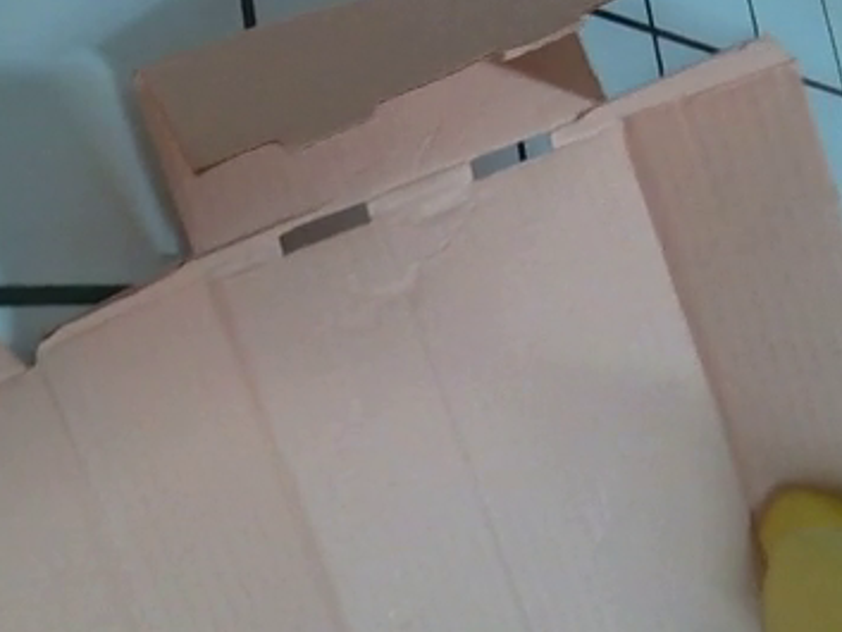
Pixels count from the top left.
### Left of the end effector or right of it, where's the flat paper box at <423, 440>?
right

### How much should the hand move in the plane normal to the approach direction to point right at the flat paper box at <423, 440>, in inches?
0.6 to the right and 2.3 down

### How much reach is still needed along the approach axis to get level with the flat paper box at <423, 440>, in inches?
3.6

